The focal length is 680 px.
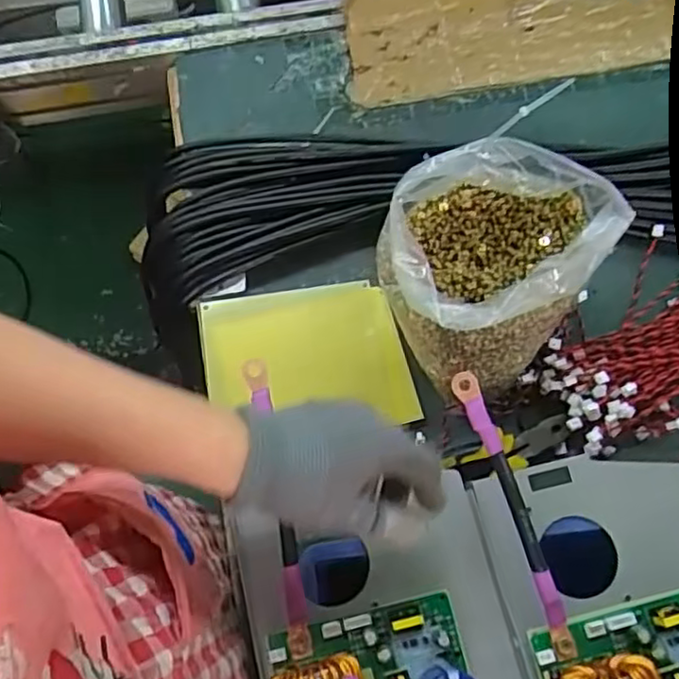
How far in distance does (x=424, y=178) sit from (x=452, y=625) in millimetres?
307

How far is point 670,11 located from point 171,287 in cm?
59.2

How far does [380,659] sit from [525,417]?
24.0 cm

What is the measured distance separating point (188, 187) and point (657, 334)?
44.6 centimetres

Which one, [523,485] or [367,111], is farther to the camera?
[367,111]

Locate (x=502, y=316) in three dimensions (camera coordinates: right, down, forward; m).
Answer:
(0.116, -0.016, 0.482)

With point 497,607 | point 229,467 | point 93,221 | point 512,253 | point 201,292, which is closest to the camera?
point 229,467

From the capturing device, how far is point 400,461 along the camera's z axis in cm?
38.8

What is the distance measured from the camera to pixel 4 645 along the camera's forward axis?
0.589 ft

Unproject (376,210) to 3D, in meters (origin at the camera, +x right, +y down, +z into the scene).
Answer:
(0.033, -0.117, 0.615)

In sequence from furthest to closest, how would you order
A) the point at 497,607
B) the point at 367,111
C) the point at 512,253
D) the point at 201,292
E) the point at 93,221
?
the point at 93,221 → the point at 367,111 → the point at 201,292 → the point at 512,253 → the point at 497,607

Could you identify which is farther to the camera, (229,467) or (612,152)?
(612,152)

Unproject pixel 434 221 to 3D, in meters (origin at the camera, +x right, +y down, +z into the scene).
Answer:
(0.075, -0.093, 0.536)

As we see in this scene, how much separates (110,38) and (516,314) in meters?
0.496

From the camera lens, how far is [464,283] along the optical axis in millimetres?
523

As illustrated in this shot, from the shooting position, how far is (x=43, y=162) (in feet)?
4.765

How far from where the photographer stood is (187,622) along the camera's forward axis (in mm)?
377

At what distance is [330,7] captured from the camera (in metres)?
0.709

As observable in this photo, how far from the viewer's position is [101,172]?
149.1 cm

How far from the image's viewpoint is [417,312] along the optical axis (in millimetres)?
495

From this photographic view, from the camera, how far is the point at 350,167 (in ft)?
2.070

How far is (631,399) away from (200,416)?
36.9 centimetres

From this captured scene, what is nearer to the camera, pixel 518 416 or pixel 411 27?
pixel 518 416
